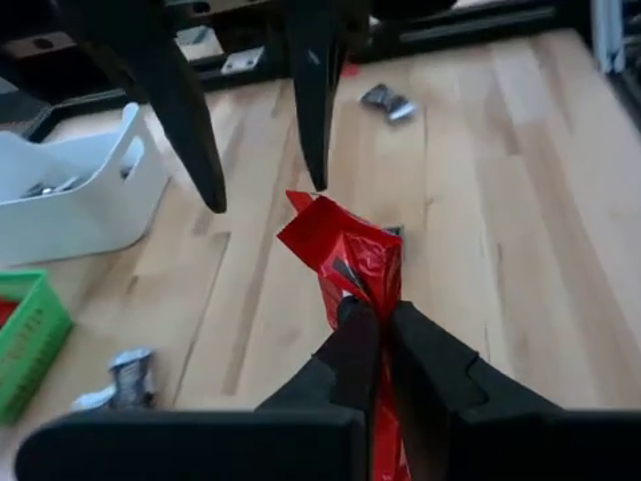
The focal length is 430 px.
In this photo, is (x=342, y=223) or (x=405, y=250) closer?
(x=342, y=223)

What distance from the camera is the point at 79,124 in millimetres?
639

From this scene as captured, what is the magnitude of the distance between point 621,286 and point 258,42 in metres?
0.264

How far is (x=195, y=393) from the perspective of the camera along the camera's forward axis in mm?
300

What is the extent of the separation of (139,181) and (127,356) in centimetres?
18.2

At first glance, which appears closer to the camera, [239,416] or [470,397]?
[239,416]

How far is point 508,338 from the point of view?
0.267 m

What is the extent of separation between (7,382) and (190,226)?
0.186 m

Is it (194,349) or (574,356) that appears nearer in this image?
(574,356)

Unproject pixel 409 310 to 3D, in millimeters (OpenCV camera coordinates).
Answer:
(21, 16, 99)

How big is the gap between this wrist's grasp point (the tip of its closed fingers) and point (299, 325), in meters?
0.213

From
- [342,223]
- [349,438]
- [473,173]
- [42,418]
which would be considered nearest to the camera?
[349,438]

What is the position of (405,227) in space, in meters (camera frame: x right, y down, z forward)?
(0.070, -0.010, 0.353)

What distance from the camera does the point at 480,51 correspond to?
51.4 centimetres

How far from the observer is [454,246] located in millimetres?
327

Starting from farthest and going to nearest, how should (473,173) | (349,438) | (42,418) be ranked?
(473,173) → (42,418) → (349,438)

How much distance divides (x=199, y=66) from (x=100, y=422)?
2.227 ft

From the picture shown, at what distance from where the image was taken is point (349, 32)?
171mm

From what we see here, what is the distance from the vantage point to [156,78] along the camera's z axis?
14.6 centimetres

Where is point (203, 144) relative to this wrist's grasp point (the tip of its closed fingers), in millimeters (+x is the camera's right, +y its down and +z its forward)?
(-55, -52, 38)

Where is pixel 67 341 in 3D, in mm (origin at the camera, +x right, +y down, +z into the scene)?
(-208, 83, 364)

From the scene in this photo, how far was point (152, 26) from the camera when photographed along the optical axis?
14.3cm

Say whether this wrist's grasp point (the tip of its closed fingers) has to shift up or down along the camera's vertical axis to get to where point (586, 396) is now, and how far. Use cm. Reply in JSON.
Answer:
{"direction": "down", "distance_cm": 6.7}

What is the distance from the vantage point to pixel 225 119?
0.553 metres

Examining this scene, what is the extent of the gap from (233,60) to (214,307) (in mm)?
403

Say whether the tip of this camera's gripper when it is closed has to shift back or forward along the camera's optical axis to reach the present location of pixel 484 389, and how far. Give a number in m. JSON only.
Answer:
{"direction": "back", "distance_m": 0.047}

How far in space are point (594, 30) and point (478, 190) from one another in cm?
24.9
